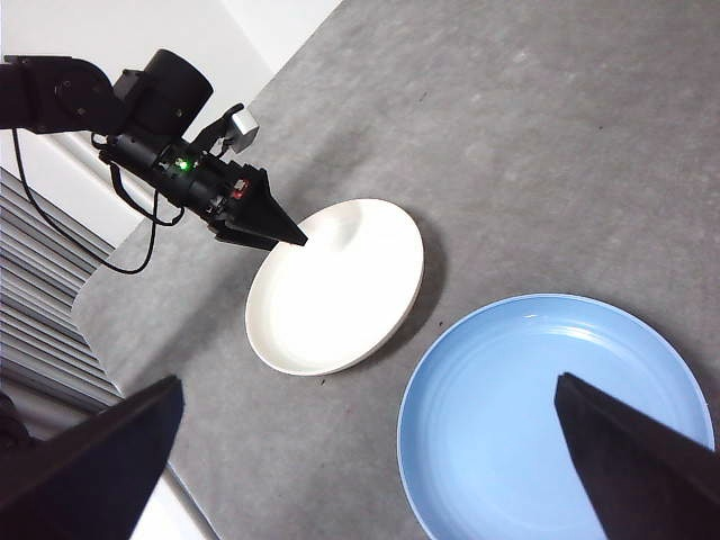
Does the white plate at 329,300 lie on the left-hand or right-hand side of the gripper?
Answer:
It's left for the white plate at 329,300.
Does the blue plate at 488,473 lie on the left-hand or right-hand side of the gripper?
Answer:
It's right for the blue plate at 488,473.
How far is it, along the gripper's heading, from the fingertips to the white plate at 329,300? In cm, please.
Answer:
Looks like 35.8 centimetres.
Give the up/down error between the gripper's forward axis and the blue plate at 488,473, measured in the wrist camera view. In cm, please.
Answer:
Should be 18.6 centimetres down.
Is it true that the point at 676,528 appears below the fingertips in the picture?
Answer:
Yes.
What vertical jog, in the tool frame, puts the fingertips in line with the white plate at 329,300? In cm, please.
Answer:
It's 14.3 centimetres down in the gripper's frame.
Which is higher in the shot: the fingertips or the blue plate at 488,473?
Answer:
The fingertips are higher in the shot.
